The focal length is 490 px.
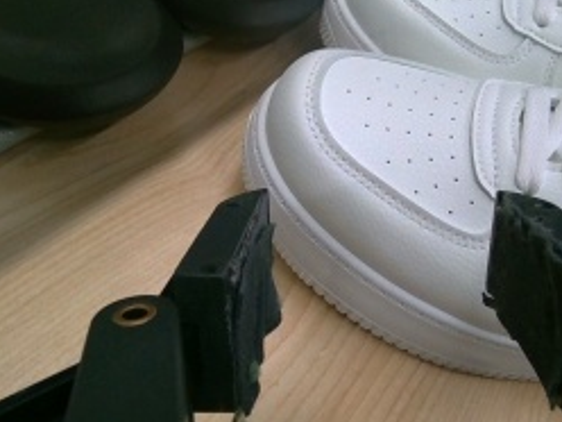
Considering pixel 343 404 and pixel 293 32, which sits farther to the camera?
pixel 293 32

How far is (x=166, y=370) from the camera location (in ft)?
0.20

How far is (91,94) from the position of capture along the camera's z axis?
178mm

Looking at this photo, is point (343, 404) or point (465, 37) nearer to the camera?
point (343, 404)

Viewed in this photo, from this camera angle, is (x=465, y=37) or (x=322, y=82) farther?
(x=465, y=37)

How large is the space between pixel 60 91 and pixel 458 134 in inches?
5.33

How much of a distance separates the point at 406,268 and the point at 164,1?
0.496ft

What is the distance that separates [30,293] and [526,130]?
0.17m

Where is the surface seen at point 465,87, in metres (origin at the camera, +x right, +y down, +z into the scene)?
(0.067, -0.044, 0.171)

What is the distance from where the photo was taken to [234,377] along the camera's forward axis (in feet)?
0.26

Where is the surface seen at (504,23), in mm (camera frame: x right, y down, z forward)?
(94, -79, 199)

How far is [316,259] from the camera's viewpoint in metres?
0.17

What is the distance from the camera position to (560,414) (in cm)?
17.9

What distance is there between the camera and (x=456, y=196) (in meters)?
0.15

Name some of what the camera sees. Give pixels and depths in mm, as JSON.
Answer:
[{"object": "black shoes", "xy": [23, 28], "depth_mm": 183}]

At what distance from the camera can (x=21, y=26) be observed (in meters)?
0.18

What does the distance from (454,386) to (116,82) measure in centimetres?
16.7

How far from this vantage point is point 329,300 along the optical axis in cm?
17.9
